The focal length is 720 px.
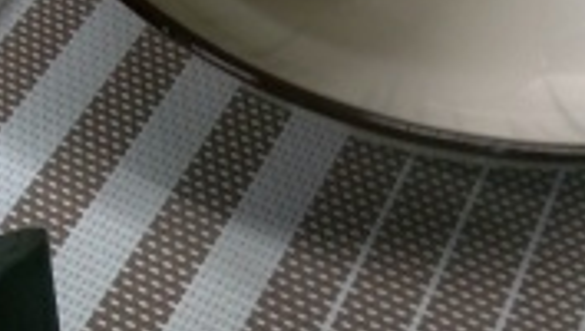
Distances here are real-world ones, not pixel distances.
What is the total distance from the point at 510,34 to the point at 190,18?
59mm

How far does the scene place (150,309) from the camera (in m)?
0.118

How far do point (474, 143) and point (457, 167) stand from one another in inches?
1.40

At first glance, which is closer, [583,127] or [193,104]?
[583,127]

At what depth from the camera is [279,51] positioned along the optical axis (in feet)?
0.409

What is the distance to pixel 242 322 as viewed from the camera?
0.116 meters

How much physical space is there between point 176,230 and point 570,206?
0.226 ft

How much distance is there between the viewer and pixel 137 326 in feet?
0.382

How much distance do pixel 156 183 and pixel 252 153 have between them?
18 mm

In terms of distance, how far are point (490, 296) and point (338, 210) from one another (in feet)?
0.097

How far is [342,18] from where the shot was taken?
0.440ft

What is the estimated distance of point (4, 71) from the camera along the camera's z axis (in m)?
0.139

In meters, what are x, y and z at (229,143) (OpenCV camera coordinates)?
(-0.011, -0.004, 0.131)

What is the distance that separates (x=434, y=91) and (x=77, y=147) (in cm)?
6.4

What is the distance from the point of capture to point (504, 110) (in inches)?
4.67

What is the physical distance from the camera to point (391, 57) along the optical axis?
0.129 metres

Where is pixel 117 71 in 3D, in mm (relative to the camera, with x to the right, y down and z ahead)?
(-32, -17, 139)

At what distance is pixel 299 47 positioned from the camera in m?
0.126

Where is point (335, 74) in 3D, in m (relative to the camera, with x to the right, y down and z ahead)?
(0.008, -0.015, 0.123)
